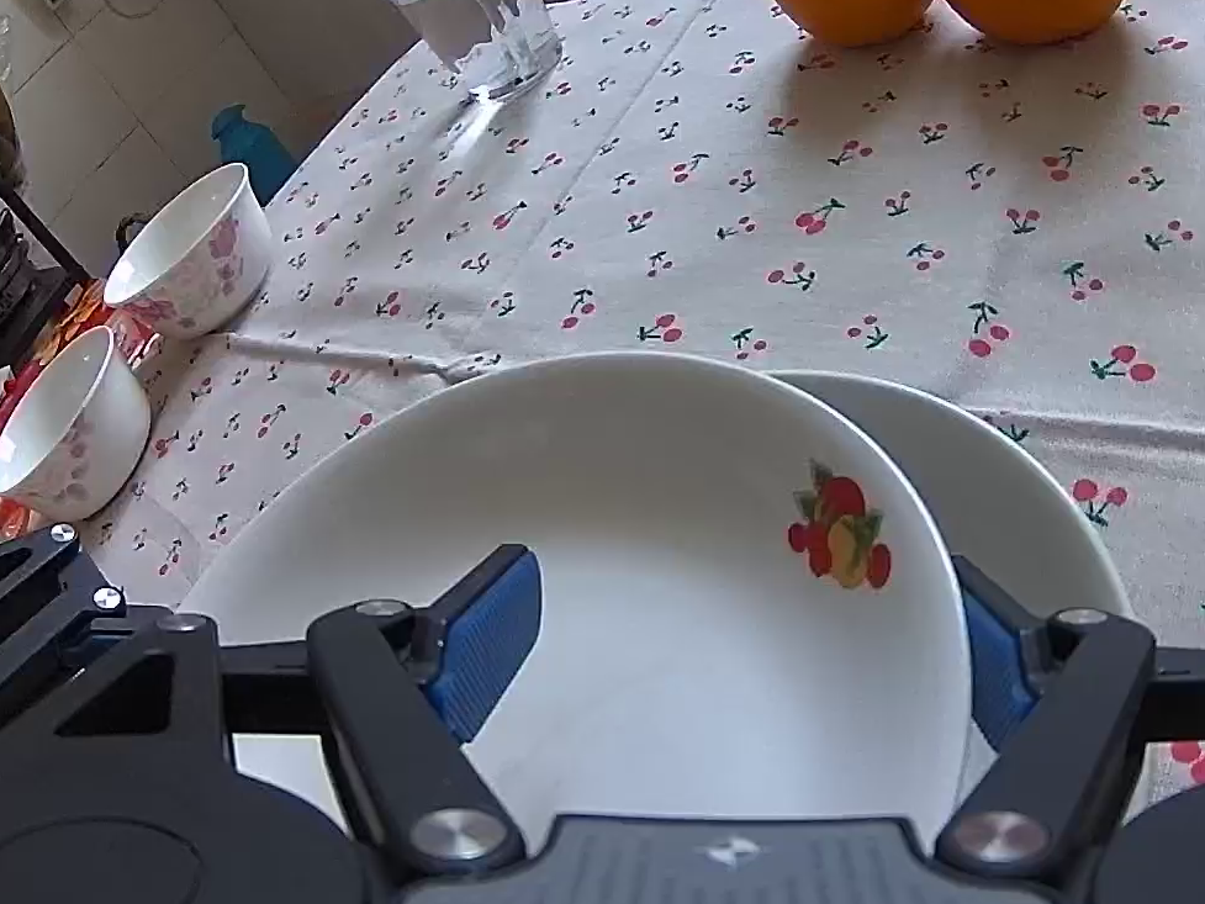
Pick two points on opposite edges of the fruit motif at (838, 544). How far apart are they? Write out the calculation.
True size ≈ 1.5 cm
Edge pixels: (824, 577), (863, 491)
Size in the image = √((863 − 824)² + (577 − 491)²) = 94 px
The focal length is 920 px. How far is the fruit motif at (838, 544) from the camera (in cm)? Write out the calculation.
Depth = focal length × true size ÷ size in the image = 920 × 1.5 ÷ 94 = 14.7 cm
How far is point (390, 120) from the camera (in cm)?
54.0
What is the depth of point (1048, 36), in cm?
32.3
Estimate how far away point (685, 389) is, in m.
0.163
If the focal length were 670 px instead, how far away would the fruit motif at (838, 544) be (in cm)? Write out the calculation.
Depth = focal length × true size ÷ size in the image = 670 × 1.5 ÷ 94 = 10.7 cm
